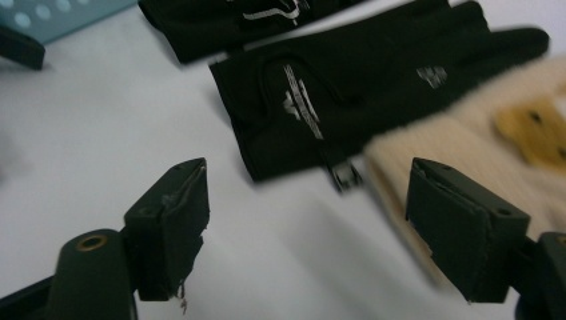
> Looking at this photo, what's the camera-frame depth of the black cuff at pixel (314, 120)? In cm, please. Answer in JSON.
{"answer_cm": 16.2}
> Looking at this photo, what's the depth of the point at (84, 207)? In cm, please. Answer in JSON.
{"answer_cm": 15.6}
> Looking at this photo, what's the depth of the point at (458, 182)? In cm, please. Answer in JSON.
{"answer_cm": 7.7}
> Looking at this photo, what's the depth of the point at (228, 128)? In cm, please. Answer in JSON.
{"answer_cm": 17.9}
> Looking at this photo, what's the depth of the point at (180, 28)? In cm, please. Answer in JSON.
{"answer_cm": 20.9}
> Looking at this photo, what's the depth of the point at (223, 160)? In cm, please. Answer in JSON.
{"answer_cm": 16.7}
